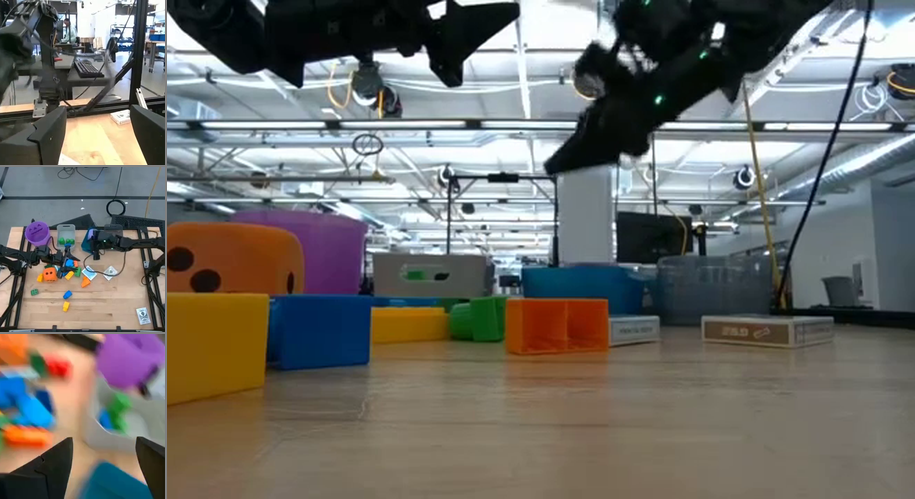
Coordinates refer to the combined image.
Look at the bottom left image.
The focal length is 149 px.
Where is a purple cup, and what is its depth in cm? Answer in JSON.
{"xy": [132, 357], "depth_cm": 33.5}
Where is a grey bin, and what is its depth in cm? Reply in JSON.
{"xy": [144, 425], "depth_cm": 39.1}
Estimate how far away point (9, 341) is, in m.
0.262
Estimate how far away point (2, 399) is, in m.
0.255
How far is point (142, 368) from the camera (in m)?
0.358
